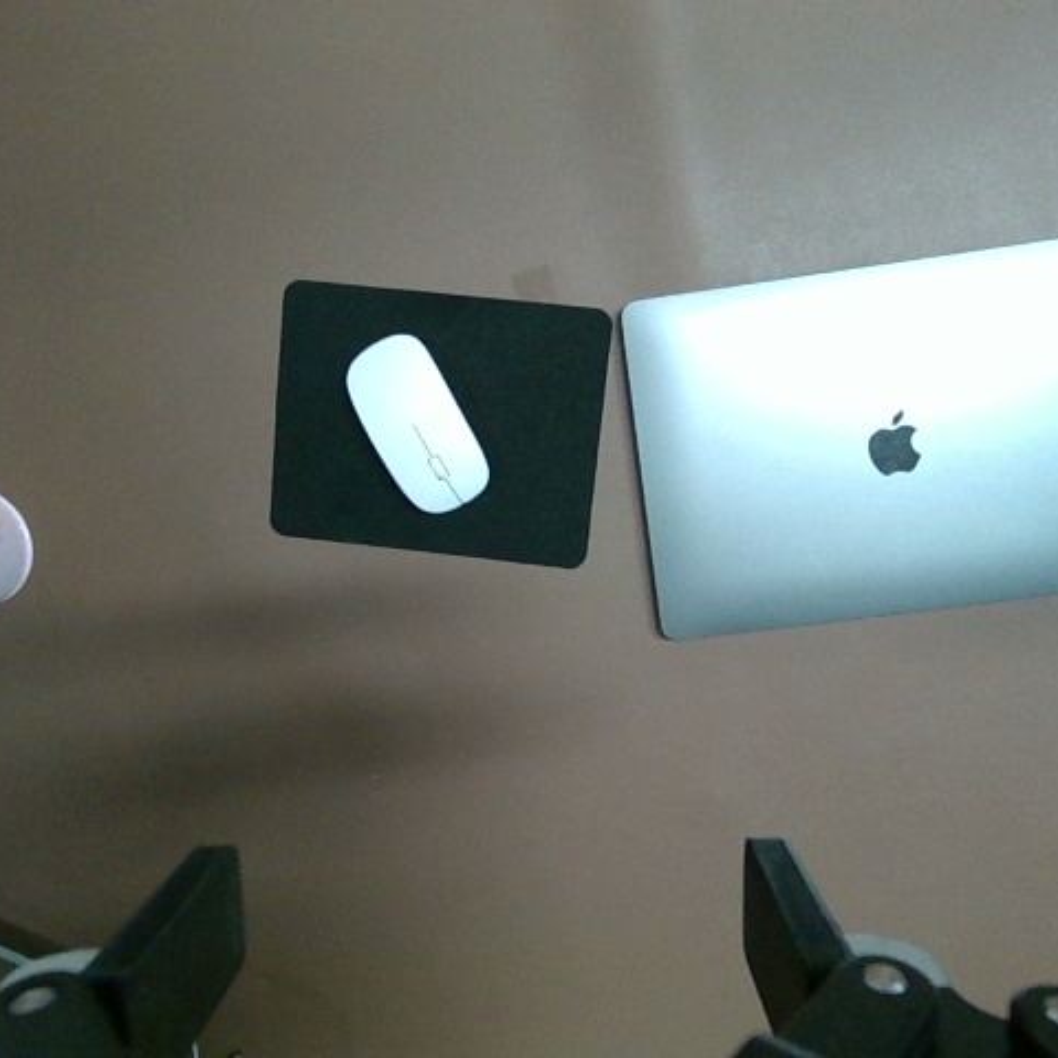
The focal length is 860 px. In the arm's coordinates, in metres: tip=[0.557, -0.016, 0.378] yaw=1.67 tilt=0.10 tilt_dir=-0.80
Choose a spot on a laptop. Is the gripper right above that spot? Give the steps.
Laptop: at (913, 435)
Spot straight below the gripper: (583, 544)
Offset right in the image ≈ 0.200 m
Offset up in the image ≈ 0.065 m
Image right, in the arm's axes = (cos(yaw), sin(yaw)) = (cos(1.67), sin(1.67)) = (-0.099, 0.995)
Image up, in the arm's axes = (-sin(yaw), cos(yaw)) = (-0.995, -0.099)
Move = offset right × image right + offset up × image up = 0.200 × (-0.099, 0.995) + 0.065 × (-0.995, -0.099) = (-0.084, 0.193) m
Target = tip + move = (0.557, -0.016) + (-0.084, 0.193) = (0.473, 0.177) m
Distance to move = √((-0.084)² + 0.193²) = 0.210 m
Lined up (within 0.02 m)? 0.210 ≥ 0.02, so no
